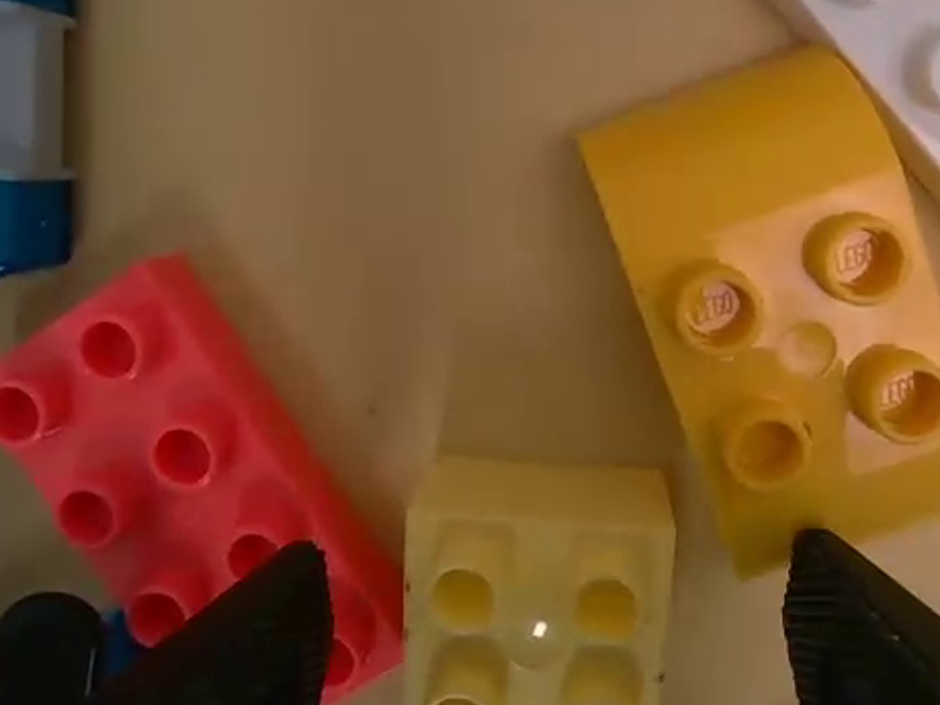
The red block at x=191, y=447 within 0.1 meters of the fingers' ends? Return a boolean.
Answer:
true
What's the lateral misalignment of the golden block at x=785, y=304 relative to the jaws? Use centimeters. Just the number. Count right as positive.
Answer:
2.6
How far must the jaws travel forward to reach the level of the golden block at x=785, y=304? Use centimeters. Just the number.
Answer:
1.2
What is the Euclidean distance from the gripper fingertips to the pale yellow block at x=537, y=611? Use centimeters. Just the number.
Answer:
0.5
